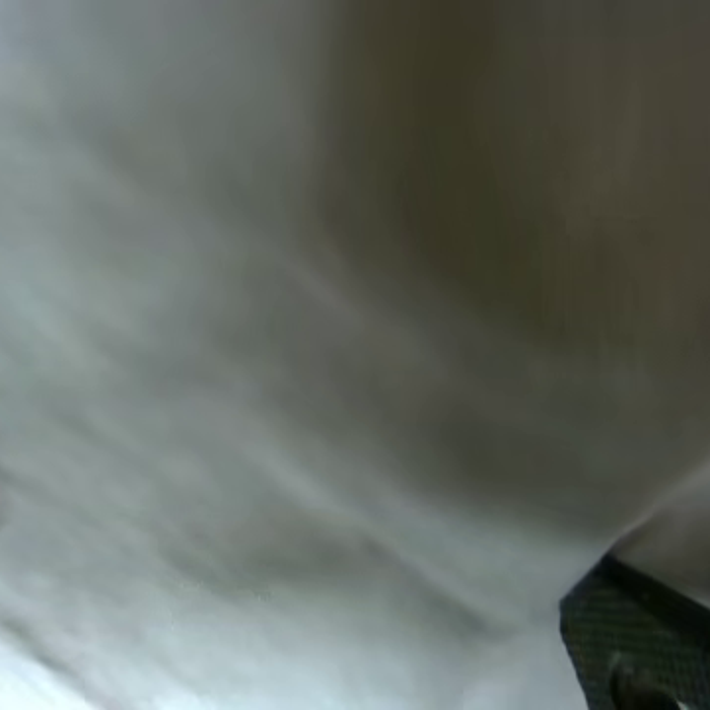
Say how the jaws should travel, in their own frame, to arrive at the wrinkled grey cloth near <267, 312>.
Right by 0.0cm, up by 4.1cm, forward by 0.6cm.
